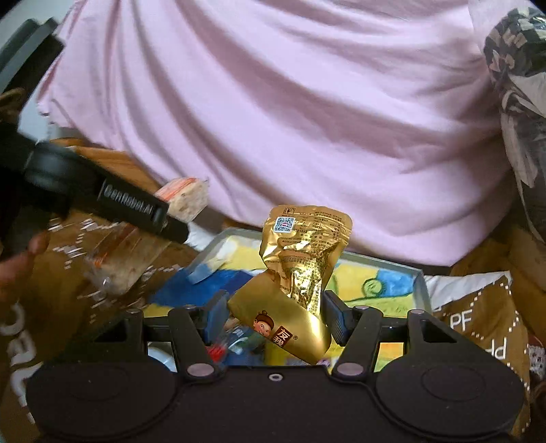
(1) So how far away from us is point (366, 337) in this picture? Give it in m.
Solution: It's 0.074 m away.
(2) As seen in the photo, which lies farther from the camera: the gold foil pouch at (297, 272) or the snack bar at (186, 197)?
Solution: Looks like the snack bar.
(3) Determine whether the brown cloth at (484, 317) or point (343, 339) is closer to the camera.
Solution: Should be point (343, 339).
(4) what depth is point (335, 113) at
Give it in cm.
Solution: Its depth is about 37.4 cm.
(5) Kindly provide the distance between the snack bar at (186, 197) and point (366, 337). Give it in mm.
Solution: They're about 181 mm apart.
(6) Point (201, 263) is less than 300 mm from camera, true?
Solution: No.
